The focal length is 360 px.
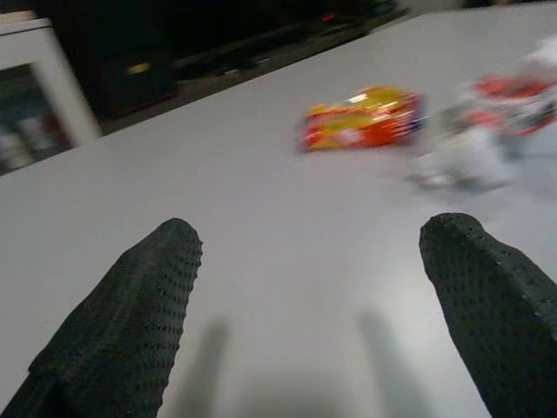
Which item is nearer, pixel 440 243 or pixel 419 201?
pixel 440 243

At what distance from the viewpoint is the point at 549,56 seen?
0.295 metres

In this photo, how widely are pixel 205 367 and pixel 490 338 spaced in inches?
5.64

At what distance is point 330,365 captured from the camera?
6.49 inches

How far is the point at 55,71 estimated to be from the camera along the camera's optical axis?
2.810ft

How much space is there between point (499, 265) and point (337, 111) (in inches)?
13.25

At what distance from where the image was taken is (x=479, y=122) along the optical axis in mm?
268

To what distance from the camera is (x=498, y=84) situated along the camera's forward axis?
1.059ft

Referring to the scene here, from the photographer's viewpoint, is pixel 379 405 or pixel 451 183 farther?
pixel 451 183

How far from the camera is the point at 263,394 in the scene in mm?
160

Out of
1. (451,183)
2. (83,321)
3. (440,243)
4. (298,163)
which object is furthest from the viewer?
(298,163)

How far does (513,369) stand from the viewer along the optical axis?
6.3 centimetres

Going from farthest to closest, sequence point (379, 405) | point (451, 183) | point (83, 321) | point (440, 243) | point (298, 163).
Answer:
point (298, 163) > point (451, 183) > point (379, 405) > point (440, 243) > point (83, 321)

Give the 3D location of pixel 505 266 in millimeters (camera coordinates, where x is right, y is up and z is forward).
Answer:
(44, -10, 68)

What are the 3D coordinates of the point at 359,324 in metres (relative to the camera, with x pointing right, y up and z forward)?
(0.042, -0.056, 0.180)

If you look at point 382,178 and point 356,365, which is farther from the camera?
point 382,178

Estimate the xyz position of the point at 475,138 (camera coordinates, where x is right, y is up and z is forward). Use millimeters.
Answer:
(144, 54, 251)

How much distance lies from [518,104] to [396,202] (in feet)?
0.458

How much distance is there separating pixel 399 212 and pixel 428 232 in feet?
0.534

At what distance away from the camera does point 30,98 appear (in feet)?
2.841

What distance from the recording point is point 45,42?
0.828 m

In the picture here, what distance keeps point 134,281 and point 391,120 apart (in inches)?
12.56

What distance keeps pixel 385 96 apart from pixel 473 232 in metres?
0.338
